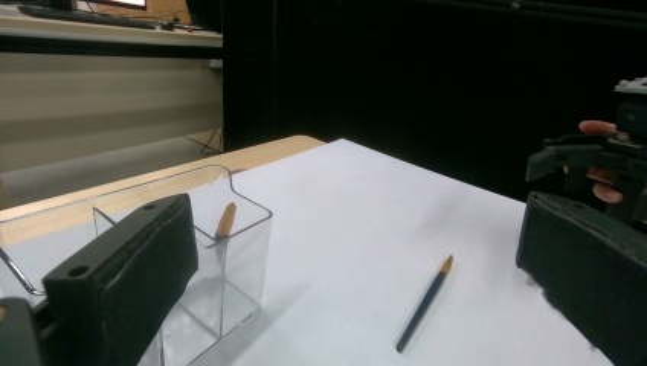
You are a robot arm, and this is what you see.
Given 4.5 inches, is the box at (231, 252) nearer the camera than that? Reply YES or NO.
NO
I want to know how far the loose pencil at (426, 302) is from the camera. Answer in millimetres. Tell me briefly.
From where the picture was taken, the loose pencil at (426, 302) is about 287 millimetres away.
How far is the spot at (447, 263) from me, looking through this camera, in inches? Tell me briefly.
The spot at (447, 263) appears at a camera distance of 13.4 inches.
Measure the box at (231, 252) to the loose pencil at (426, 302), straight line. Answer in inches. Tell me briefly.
The distance from the box at (231, 252) to the loose pencil at (426, 302) is 7.2 inches.
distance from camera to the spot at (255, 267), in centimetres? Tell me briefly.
The range from the camera to the spot at (255, 267) is 22.6 centimetres.
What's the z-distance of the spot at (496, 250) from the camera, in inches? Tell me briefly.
Along the camera's viewing axis, the spot at (496, 250) is 15.2 inches out.
